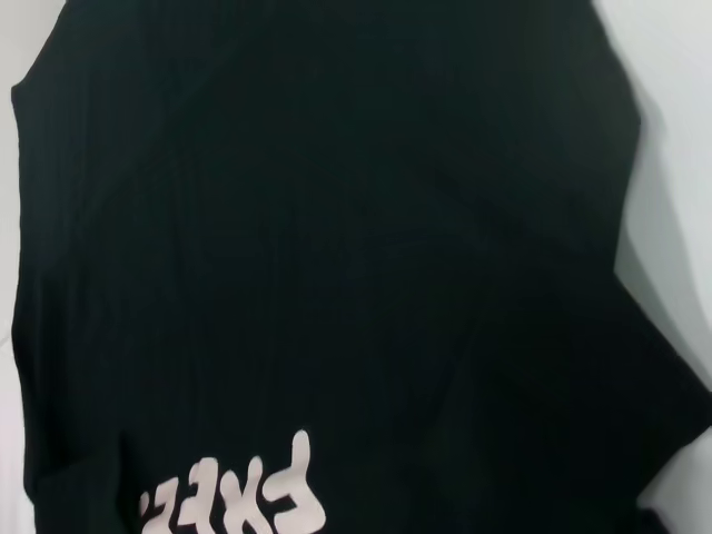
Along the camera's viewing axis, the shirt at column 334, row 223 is 30.6 cm out.
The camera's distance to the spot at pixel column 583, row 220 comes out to 22.0 cm.
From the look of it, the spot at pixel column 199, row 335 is 37.4 cm from the camera.
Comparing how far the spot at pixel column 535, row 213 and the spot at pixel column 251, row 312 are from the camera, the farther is the spot at pixel column 251, row 312.
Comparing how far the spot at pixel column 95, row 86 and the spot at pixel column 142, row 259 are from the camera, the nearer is the spot at pixel column 142, row 259.
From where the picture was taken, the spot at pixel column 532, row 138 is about 23.7 cm away.
